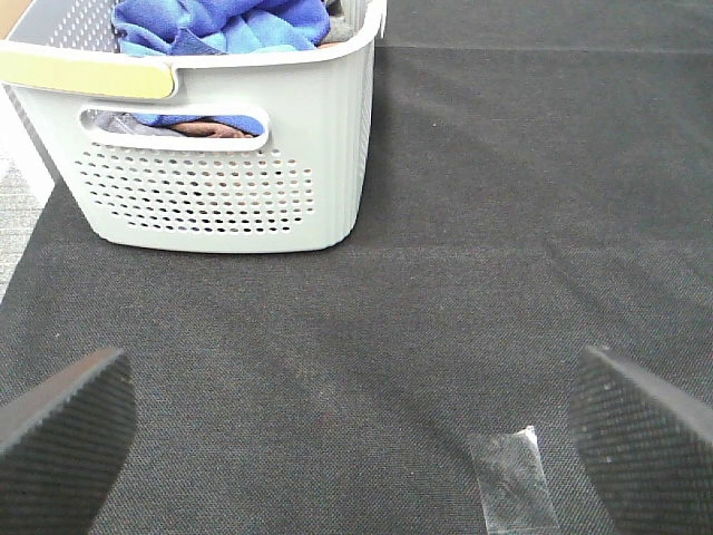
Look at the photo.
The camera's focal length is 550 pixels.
how far apart the black woven tablecloth located at (502, 224) and the pale grey perforated plastic basket located at (224, 190)
Round it. Reply in plain English. -> From the black woven tablecloth located at (502, 224) to the pale grey perforated plastic basket located at (224, 190) it is 0.24m.
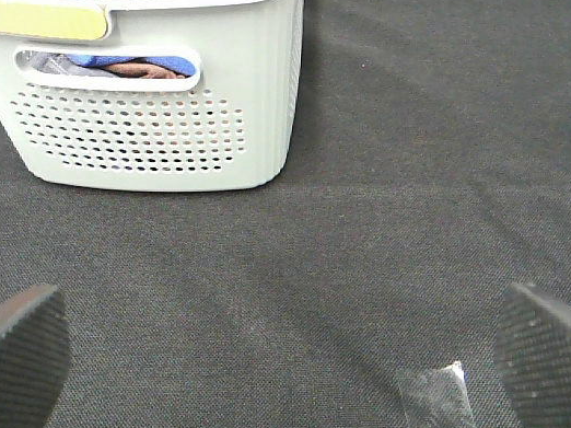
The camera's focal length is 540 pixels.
how far apart the surface at (369, 385) and the basket located at (146, 119)
Round it. Reply in plain English. -> From the surface at (369, 385) to the basket located at (146, 119) it is 0.24m.
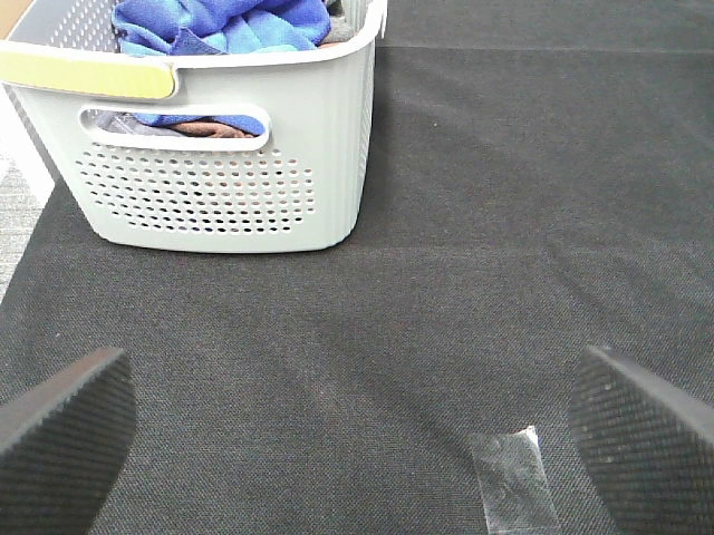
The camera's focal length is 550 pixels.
how far apart the surface at (643, 350) and the towel located at (213, 25)
Round it. Reply in plain English. -> From the surface at (643, 350) to the towel located at (213, 25) it is 0.48m.
